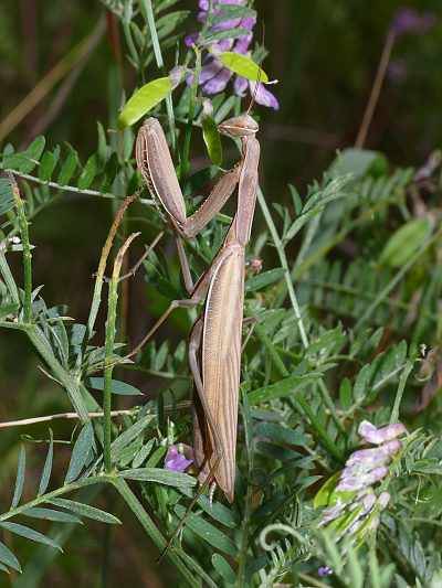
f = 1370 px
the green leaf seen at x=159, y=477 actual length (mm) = 13
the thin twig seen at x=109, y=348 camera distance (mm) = 231
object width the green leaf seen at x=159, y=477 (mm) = 3
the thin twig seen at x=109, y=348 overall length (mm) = 38
